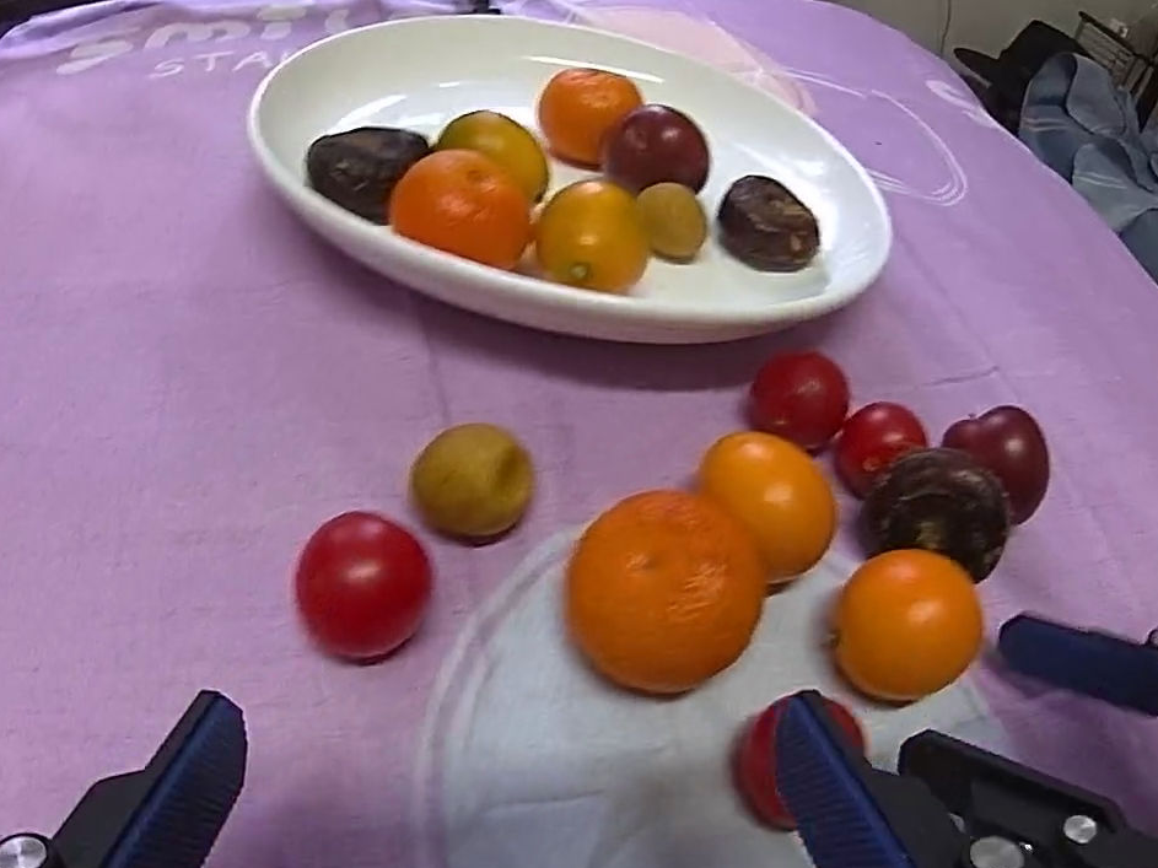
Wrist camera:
To set a cup down right next to the small red tomato at pixel (365, 573), which side of the image should it go on, left or right?

left

In a 1x2 grid whose cells are indexed by increasing x, which cell contains the small red tomato at pixel (365, 573), column 0 or column 1?

column 0

